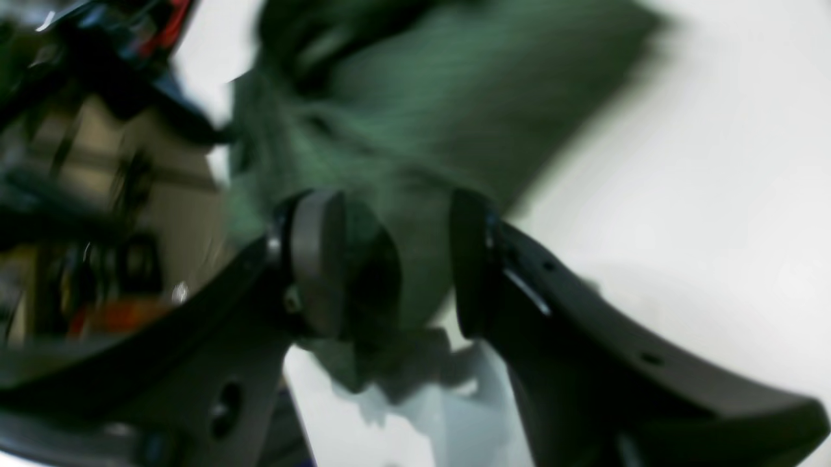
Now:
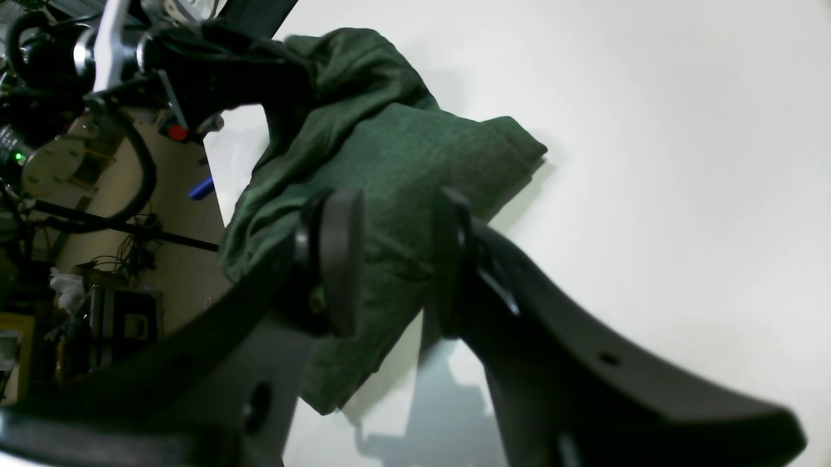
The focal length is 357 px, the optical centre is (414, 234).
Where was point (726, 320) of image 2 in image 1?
out of view
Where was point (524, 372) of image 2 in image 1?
on the gripper
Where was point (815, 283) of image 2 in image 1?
out of view
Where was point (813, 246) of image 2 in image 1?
out of view
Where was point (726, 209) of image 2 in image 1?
out of view
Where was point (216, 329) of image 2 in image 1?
on the gripper
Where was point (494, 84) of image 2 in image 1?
out of view
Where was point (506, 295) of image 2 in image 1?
on the gripper
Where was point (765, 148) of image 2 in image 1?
out of view
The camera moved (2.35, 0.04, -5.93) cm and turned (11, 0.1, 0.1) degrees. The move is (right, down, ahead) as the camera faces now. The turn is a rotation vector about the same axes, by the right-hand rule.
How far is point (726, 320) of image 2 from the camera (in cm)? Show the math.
Same point in image 1: out of view, so can't triangulate
Depth by eye ≈ 13.6 cm
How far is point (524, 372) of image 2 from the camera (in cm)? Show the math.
Same point in image 1: it moves with the camera, so can't triangulate
Depth by eye ≈ 6.9 cm
